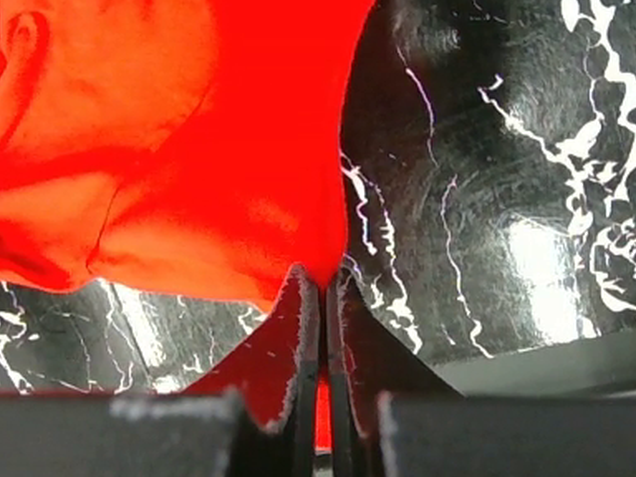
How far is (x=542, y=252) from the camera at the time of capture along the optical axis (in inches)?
11.16

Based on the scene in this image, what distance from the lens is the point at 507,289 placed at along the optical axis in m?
0.292

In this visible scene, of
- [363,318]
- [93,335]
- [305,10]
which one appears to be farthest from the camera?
[93,335]

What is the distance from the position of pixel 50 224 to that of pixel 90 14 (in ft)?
0.309

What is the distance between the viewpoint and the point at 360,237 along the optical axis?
0.301m

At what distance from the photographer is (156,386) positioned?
353 mm

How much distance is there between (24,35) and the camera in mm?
265

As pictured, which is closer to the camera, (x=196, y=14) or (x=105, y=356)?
(x=196, y=14)

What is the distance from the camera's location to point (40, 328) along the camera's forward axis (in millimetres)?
359

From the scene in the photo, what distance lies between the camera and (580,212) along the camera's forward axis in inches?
10.81

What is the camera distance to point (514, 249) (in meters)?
0.286

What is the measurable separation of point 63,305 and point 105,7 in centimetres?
17.2

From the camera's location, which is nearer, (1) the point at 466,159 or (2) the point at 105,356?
(1) the point at 466,159

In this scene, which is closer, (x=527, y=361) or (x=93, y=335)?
(x=527, y=361)

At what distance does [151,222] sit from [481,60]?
0.487 feet

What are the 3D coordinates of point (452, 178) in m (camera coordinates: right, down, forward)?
(0.059, -0.027, 0.283)

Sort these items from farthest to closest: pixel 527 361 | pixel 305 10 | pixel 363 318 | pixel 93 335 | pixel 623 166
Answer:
1. pixel 93 335
2. pixel 527 361
3. pixel 623 166
4. pixel 305 10
5. pixel 363 318

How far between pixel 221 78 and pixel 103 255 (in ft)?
0.286

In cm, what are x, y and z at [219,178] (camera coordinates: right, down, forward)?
(-3.6, -2.2, 23.9)

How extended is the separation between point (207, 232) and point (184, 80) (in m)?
0.067

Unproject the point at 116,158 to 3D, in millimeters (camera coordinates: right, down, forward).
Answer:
(-85, -34, 275)

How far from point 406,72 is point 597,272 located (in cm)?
12.0

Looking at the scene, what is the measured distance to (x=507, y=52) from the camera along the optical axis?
26.1cm
